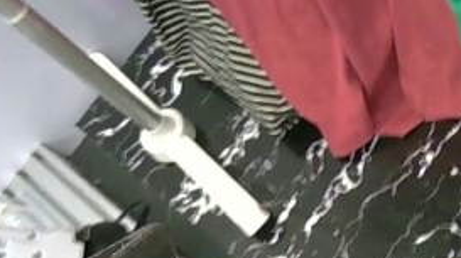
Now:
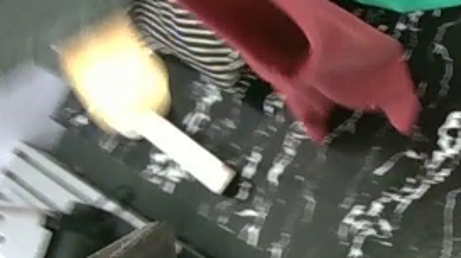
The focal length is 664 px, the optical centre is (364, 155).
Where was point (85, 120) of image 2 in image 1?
[110, 133]
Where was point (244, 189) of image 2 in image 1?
[275, 235]
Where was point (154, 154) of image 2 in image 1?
[183, 182]
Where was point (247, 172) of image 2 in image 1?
[281, 218]
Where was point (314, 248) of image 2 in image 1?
out of view
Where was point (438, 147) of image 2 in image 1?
out of view
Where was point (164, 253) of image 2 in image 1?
on the gripper
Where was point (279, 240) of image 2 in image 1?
out of view
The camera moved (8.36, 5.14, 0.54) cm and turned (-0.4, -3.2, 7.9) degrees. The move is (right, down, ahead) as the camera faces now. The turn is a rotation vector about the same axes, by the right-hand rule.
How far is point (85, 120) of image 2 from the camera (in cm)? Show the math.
Match in image 1: (110, 133)
Lens distortion: small
Corrected for the turn = (110, 133) rotated by (0.4, 3.2, -7.9) degrees = (151, 161)
Disparity in x = 151 - 85 = 66 px
Pixels from centre = 151 - 364 = -213 px
Depth = (focal length · move right - pixels from centre · move ahead) / disparity = (664 · 8.36 - (-213) · 0.54) / 66 = (5551.04 - (-115.02)) / 66 = 5666.06 / 66 = 85.8 cm
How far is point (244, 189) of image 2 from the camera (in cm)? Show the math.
Match in image 1: (275, 235)
Lens distortion: small
Corrected for the turn = (275, 235) rotated by (0.4, 3.2, -7.9) degrees = (324, 239)
Disparity in x = 324 - 244 = 80 px
Pixels from centre = 324 - 364 = -40 px
Depth = (focal length · move right - pixels from centre · move ahead) / disparity = (664 · 8.36 - (-40) · 0.54) / 80 = (5551.04 - (-21.6)) / 80 = 5572.64 / 80 = 69.7 cm
